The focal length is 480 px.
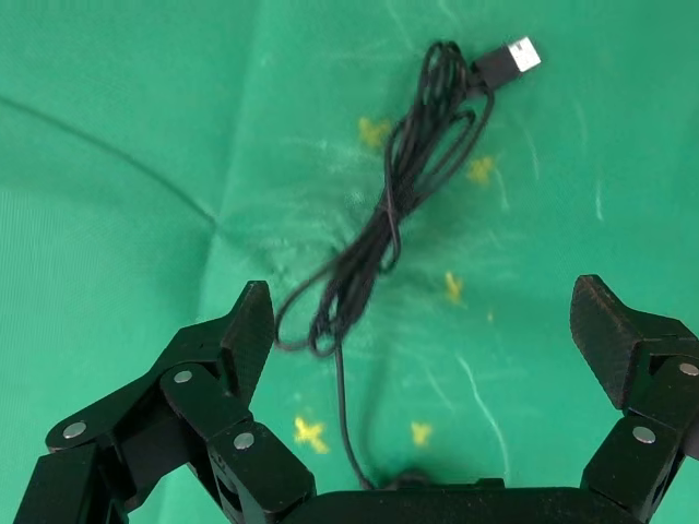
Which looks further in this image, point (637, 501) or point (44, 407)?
point (44, 407)

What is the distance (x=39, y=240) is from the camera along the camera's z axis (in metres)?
0.206

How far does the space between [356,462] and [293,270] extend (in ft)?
0.348

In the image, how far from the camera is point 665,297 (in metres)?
0.259

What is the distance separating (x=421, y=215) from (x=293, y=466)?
0.168 meters

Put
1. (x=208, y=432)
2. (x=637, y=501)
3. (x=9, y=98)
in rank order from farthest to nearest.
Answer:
(x=9, y=98) → (x=208, y=432) → (x=637, y=501)

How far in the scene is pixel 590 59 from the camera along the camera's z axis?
0.231 metres

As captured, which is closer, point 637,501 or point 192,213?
point 637,501

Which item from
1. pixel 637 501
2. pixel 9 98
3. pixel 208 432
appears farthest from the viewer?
pixel 9 98

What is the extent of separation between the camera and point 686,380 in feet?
0.293

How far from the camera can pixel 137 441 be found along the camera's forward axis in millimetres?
96

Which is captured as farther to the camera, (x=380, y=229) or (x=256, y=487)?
(x=380, y=229)

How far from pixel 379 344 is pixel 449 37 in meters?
0.150

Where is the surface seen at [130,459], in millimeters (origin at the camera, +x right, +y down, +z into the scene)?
(-42, 38, 95)

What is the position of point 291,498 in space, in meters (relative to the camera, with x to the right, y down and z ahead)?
(-0.009, 0.035, 0.071)

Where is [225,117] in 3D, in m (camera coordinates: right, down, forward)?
(-0.053, -0.062, 0.210)

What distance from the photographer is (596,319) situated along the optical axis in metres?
0.127

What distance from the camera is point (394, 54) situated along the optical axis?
217mm

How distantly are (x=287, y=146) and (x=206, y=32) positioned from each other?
56mm

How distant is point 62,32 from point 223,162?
7.6 cm

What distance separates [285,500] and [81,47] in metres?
0.200

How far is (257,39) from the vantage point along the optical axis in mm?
207

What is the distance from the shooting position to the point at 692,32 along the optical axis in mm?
237
